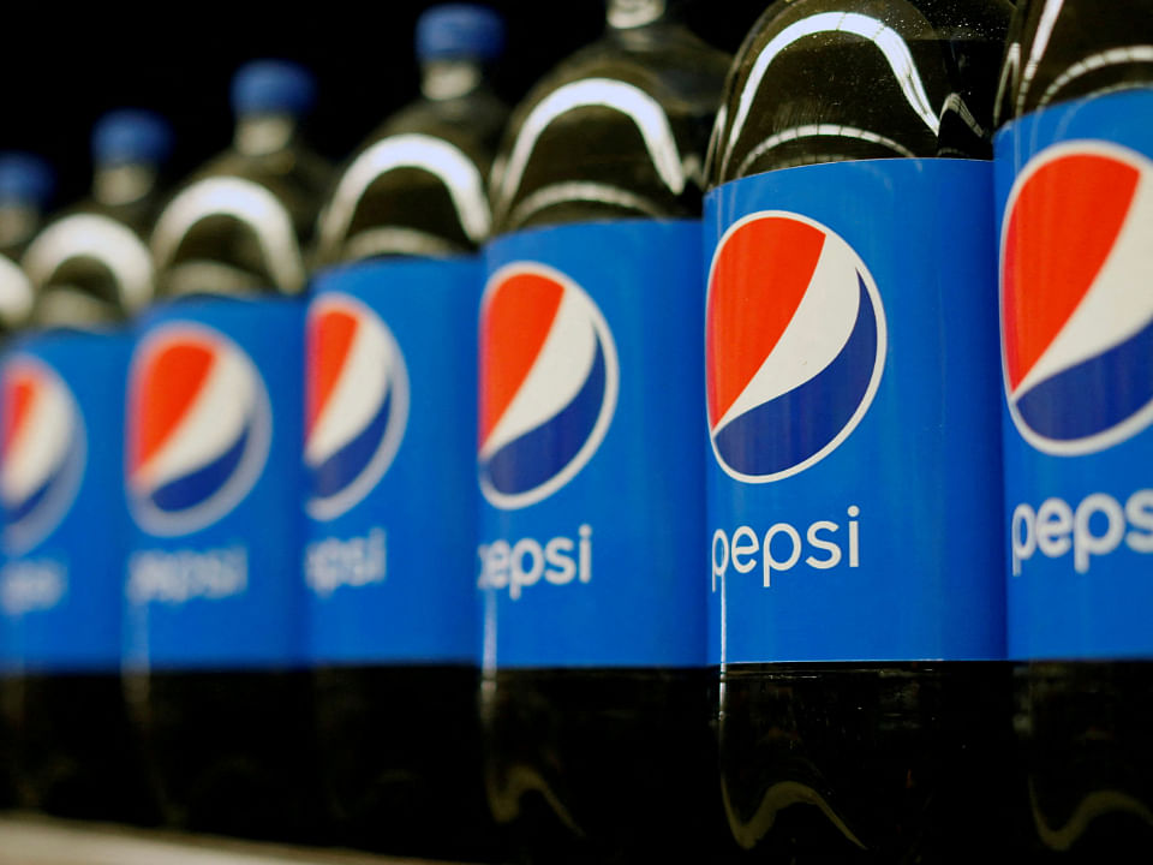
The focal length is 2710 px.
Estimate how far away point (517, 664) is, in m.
0.882
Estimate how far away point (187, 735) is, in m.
1.081
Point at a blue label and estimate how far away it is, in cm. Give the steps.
Location: (854, 412)
Endpoints: (854, 163), (854, 657)
Size in the image = 657 - 163 = 494 px
Physical size ~ 14.5 cm
Distance from the camera = focal length * physical size / size in the image = 2710 * 14.5 / 494 = 79.5 cm
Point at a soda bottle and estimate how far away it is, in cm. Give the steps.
Location: (223, 485)
Endpoints: (217, 830), (248, 66)
Size in the image = sqrt((248 - 217)**2 + (830 - 66)**2) = 765 px
Physical size ~ 30.6 cm
Distance from the camera = focal length * physical size / size in the image = 2710 * 30.6 / 765 = 108.4 cm
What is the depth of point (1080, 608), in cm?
72.0
